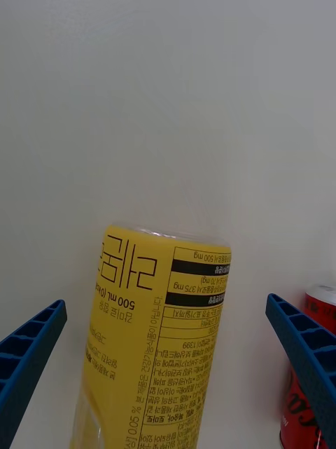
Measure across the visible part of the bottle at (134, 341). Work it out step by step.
Physical size ≈ 5.8 cm
Endpoints: (87, 334), (212, 354)
Apparent size = sqrt((212 - 87)^2 + (354 - 334)^2) = 127 px
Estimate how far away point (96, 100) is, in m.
0.16
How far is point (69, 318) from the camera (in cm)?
16.4
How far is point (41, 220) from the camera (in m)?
0.16
